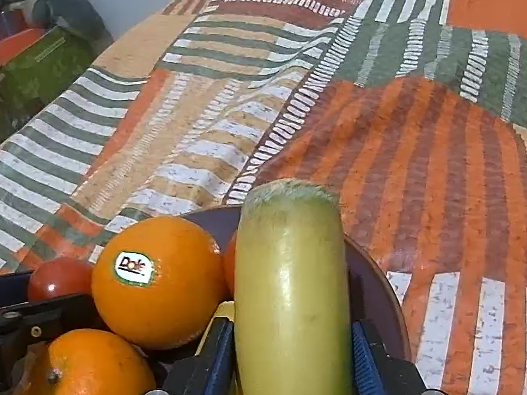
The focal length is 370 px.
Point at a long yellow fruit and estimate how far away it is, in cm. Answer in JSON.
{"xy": [292, 328], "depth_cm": 10.0}
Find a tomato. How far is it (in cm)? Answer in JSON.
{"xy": [59, 277], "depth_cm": 16.2}
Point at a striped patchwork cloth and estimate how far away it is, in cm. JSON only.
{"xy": [475, 128], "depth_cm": 23.6}
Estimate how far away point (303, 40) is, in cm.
35.7
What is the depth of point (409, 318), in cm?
15.3
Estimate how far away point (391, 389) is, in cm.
7.9
